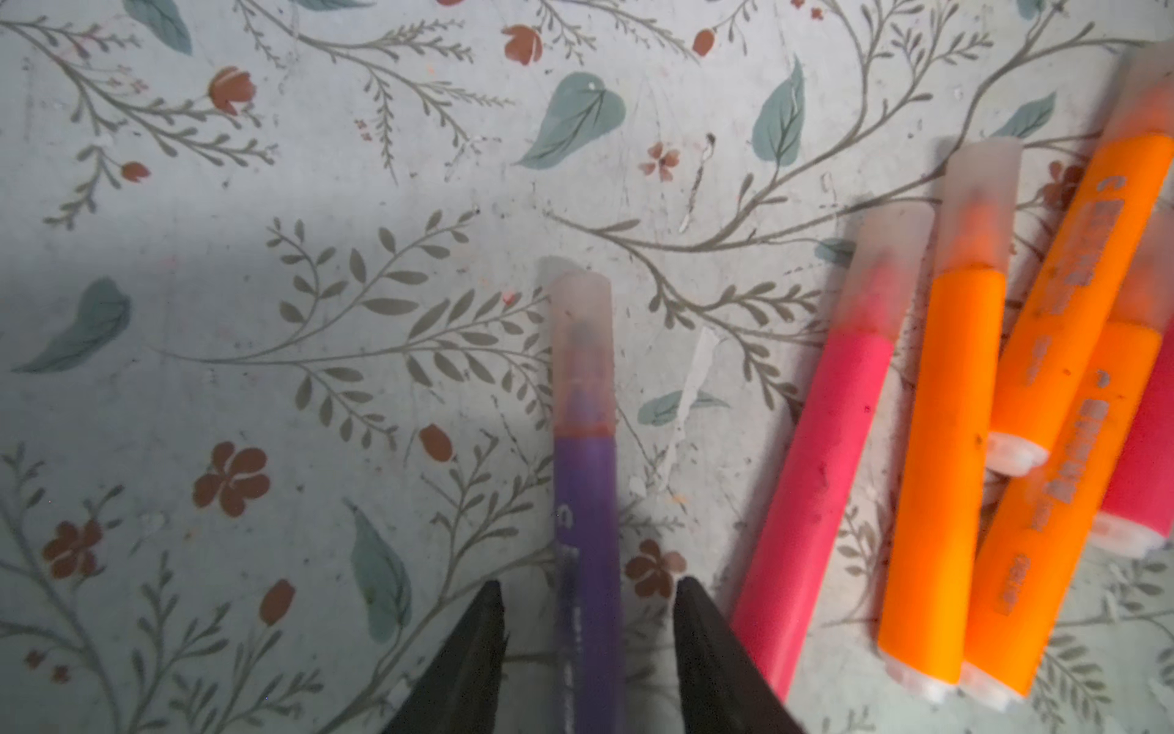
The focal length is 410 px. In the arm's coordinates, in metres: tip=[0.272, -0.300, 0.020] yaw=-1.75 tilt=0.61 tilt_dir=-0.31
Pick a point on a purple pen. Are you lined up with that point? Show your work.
Purple pen: pixel (584, 508)
Where the gripper would land if it went straight down: (584, 605)
Offset right in the picture ~ 0.000 m
Offset up in the picture ~ 0.020 m
Picture right, in the arm's axes = (cos(yaw), sin(yaw)) = (cos(-1.75), sin(-1.75)) = (-0.178, -0.984)
Picture up, in the arm's axes = (-sin(yaw), cos(yaw)) = (0.984, -0.178)
Move = offset right * picture right + offset up * picture up = 0.000 * (-0.178, -0.984) + 0.020 * (0.984, -0.178) = (0.020, -0.004) m
Goal = tip + move = (0.272, -0.300) + (0.020, -0.004) = (0.292, -0.304) m
Length of the move = sqrt(0.020**2 + (-0.004)**2) = 0.02040 m
Lined up (within 0.02 m)? 0.02040 >= 0.02, so no
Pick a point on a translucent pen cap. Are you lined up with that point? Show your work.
Translucent pen cap: pixel (581, 349)
Where the gripper would land if it went straight down: (584, 605)
Offset right in the picture ~ 0.000 m
Offset up in the picture ~ 0.057 m
Picture right, in the arm's axes = (cos(yaw), sin(yaw)) = (cos(-1.75), sin(-1.75)) = (-0.178, -0.984)
Picture up, in the arm's axes = (-sin(yaw), cos(yaw)) = (0.984, -0.178)
Move = offset right * picture right + offset up * picture up = 0.000 * (-0.178, -0.984) + 0.057 * (0.984, -0.178) = (0.056, -0.010) m
Goal = tip + move = (0.272, -0.300) + (0.056, -0.010) = (0.328, -0.310) m
Length of the move = sqrt(0.056**2 + (-0.010)**2) = 0.057 m
Lined up (within 0.02 m)? 0.057 >= 0.02, so no
